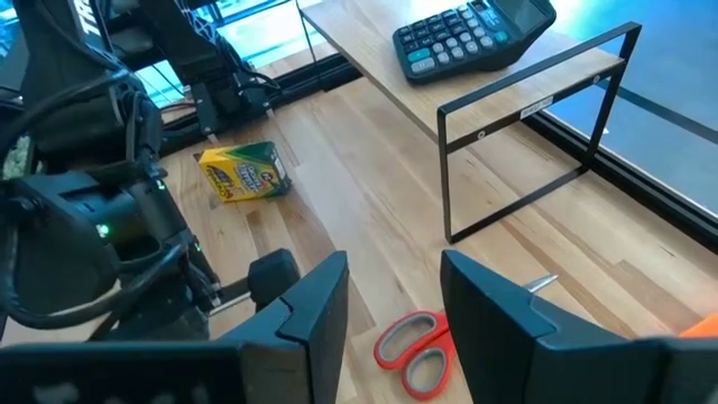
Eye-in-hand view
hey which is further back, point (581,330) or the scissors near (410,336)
The scissors near (410,336).
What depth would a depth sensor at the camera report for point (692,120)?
~1671 millimetres.
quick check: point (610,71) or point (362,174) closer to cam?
Point (610,71).
